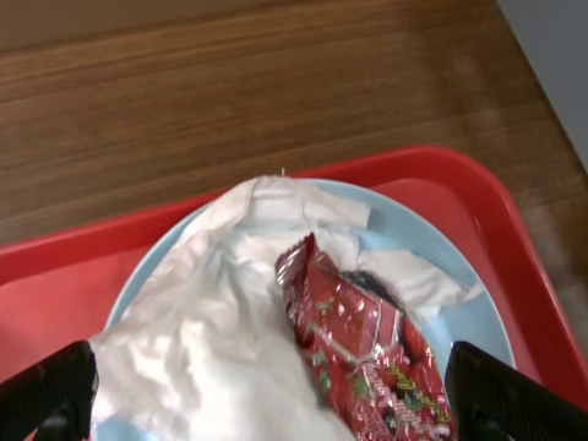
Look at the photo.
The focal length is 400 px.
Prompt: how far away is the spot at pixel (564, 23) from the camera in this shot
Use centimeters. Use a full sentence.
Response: The distance from the camera to the spot at pixel (564, 23) is 23.4 centimeters.

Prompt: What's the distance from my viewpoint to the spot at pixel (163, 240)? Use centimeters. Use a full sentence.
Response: The spot at pixel (163, 240) appears at a camera distance of 17.7 centimeters.

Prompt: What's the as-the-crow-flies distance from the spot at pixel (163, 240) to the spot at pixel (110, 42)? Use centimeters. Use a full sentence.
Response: The distance separating the spot at pixel (163, 240) and the spot at pixel (110, 42) is roughly 13.5 centimeters.

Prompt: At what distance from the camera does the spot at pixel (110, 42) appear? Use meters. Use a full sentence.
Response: Relative to the camera, the spot at pixel (110, 42) sits at a depth of 0.229 meters.

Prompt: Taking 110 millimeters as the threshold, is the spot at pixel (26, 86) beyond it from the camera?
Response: Yep.

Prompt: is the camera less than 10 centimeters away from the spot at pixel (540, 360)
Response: Nope.

